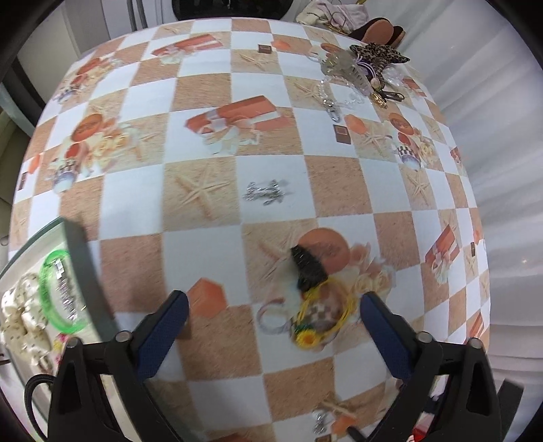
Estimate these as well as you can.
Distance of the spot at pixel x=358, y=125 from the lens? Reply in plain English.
Roughly 0.221 metres from the viewpoint.
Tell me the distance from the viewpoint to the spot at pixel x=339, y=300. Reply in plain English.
Depth: 0.175 metres.
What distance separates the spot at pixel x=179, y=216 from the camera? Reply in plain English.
It's 0.160 metres away.
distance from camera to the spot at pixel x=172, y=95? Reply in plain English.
The depth is 0.177 metres.
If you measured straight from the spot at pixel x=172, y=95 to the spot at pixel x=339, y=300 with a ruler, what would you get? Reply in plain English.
The distance is about 0.274 metres.
